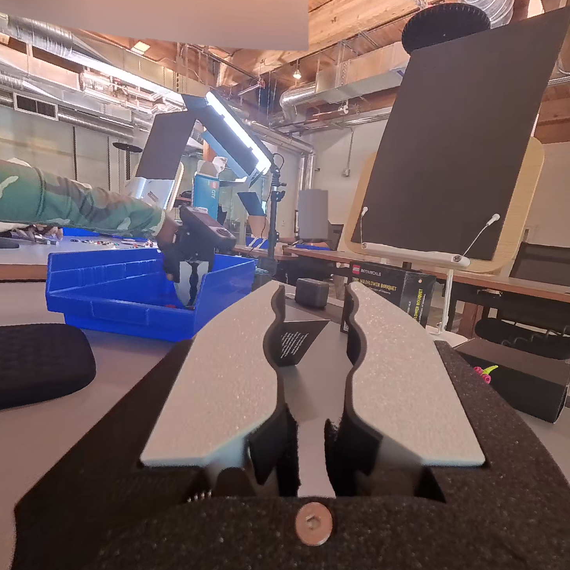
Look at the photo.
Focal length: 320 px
[request] From where the camera sits, does the surface at x=311, y=96 lie nearer than the surface at x=321, y=408? True or false?
[reply] False.
[request] The surface at x=43, y=419 or the surface at x=318, y=64: which one is farther away from the camera?
[reply] The surface at x=318, y=64.
[request] From this vantage point, how far off is the surface at x=519, y=346?
[reply] 142.3 cm.
